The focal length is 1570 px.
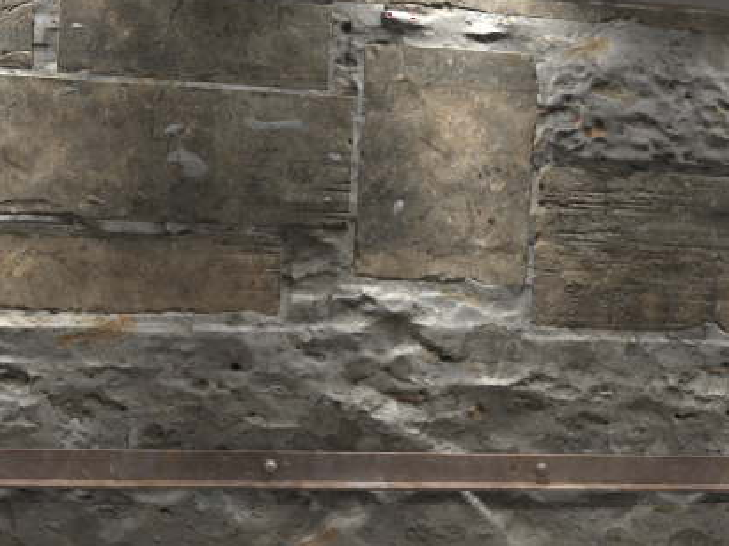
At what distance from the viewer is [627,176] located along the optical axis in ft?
10.7

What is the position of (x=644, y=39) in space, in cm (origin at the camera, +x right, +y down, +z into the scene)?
(58, -48, 323)

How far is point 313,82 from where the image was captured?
312 cm

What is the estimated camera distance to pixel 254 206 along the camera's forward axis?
3109 millimetres

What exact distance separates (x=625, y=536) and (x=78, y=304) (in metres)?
1.23

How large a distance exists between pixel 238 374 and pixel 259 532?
0.32 m

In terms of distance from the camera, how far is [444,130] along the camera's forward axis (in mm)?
3169

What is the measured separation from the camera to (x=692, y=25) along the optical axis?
3.25m

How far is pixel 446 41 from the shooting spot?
10.4 feet

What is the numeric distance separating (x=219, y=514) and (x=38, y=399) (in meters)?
0.42

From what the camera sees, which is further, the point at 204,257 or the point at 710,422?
the point at 710,422

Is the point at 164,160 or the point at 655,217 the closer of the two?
the point at 164,160

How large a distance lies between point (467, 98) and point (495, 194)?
0.20 metres

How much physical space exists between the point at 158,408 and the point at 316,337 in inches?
13.2

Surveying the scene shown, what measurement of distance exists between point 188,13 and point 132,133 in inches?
10.1

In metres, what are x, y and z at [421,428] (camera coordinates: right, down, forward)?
(0.12, 0.32, 3.21)

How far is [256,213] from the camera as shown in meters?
3.11

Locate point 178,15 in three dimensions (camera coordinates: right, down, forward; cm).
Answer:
(-36, -50, 306)

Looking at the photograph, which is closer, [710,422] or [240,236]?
[240,236]

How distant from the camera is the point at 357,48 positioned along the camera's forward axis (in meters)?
3.12

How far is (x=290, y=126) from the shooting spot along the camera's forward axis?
3.11 m
